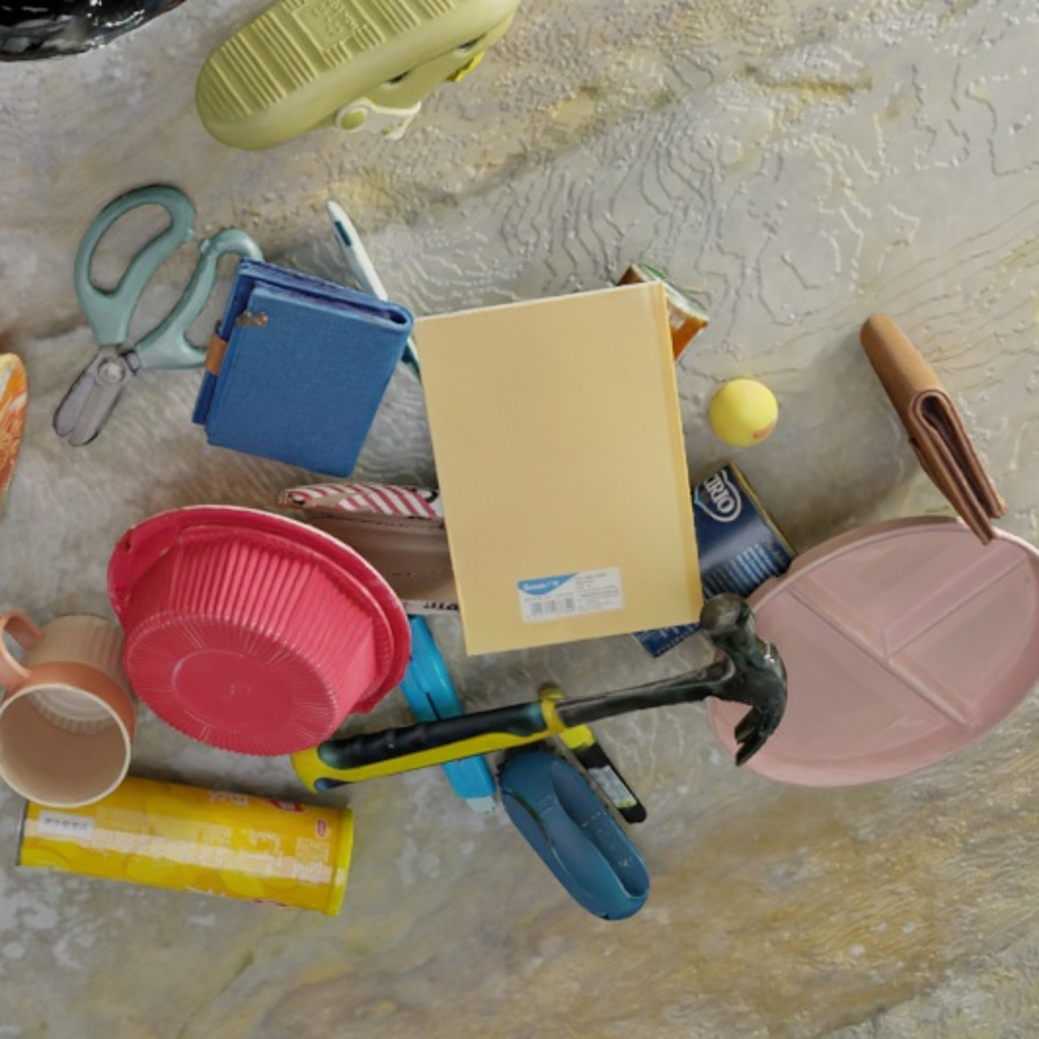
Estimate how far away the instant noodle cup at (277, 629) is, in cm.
107.1
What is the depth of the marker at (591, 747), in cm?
118.2
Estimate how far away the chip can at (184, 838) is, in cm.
116.3
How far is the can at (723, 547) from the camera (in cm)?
109.4
